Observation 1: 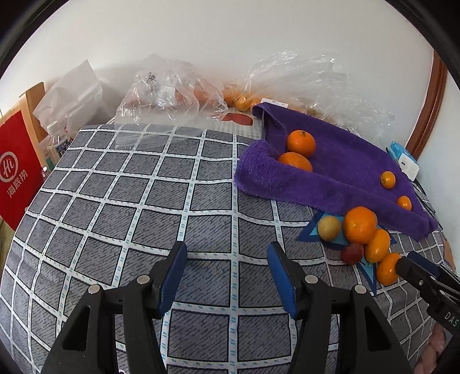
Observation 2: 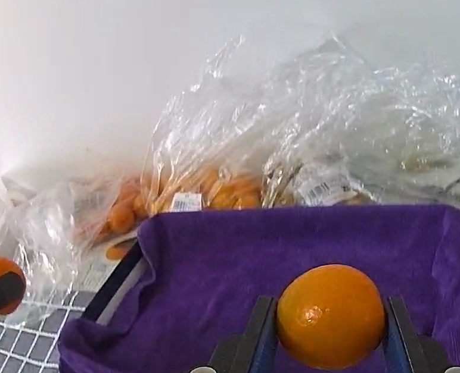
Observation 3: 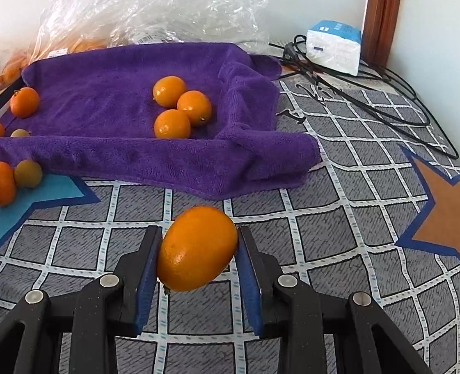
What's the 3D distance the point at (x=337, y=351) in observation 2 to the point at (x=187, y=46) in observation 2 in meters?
approx. 0.453m
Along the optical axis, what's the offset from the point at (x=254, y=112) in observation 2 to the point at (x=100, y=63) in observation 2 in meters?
approx. 0.085m
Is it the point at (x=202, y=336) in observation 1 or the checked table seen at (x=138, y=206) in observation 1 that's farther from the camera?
the checked table seen at (x=138, y=206) in observation 1
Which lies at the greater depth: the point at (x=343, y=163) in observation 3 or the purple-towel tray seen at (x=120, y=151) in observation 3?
the point at (x=343, y=163) in observation 3
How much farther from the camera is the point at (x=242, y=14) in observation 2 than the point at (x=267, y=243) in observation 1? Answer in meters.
0.284m
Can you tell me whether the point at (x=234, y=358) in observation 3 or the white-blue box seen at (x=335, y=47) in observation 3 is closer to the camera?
the point at (x=234, y=358) in observation 3
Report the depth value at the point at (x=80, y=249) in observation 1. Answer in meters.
approx. 0.104m
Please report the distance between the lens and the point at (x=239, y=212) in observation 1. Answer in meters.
approx. 0.154m
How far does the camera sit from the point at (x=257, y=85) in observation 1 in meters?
approx. 0.323m
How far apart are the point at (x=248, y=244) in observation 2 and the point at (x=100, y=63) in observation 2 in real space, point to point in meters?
approx. 0.369m
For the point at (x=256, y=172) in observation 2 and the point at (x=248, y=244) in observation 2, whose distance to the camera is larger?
the point at (x=256, y=172) in observation 2
